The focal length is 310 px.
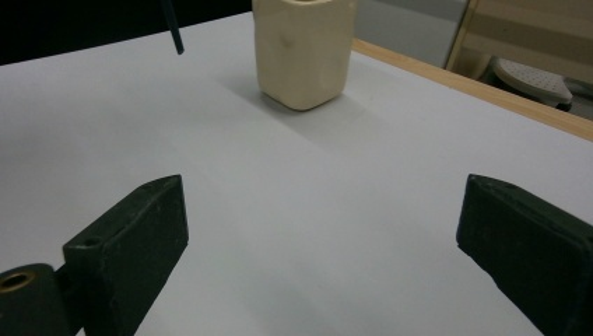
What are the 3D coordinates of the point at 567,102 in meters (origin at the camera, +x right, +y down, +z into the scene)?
(1.272, -0.304, 1.416)

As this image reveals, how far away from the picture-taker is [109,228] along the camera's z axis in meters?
0.064

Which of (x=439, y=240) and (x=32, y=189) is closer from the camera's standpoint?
(x=439, y=240)

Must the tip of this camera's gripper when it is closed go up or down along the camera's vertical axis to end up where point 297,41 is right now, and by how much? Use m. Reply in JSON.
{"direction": "up", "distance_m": 0.116}

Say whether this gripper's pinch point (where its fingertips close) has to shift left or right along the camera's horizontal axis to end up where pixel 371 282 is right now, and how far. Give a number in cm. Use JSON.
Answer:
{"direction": "right", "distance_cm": 3.6}

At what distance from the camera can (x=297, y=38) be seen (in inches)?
10.27

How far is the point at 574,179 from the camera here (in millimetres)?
252

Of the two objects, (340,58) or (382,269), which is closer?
(382,269)

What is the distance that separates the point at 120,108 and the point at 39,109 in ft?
0.267

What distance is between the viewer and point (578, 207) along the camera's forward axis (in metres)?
0.229

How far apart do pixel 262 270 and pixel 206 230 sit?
50mm

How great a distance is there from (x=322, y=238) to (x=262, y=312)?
2.40 inches

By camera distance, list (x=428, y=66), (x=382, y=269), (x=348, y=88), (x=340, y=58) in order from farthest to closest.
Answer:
(x=428, y=66), (x=348, y=88), (x=340, y=58), (x=382, y=269)

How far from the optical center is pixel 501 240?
0.071 m

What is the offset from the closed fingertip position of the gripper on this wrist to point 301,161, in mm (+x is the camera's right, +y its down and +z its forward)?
(-4, -12, 149)

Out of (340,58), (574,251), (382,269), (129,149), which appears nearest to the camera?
(574,251)

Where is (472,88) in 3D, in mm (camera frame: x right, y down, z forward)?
(241, -108, 414)

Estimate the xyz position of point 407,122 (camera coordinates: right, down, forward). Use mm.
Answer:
(115, -46, 311)

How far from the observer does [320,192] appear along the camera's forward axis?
0.771ft

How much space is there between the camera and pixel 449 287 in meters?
0.179

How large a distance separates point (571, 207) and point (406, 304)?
16.4 cm

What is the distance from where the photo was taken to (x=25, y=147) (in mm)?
266

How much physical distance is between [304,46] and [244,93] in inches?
4.31

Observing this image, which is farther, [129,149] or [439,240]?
[129,149]

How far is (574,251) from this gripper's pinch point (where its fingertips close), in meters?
0.072

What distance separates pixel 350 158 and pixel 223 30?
37.1 cm

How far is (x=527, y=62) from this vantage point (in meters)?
1.153
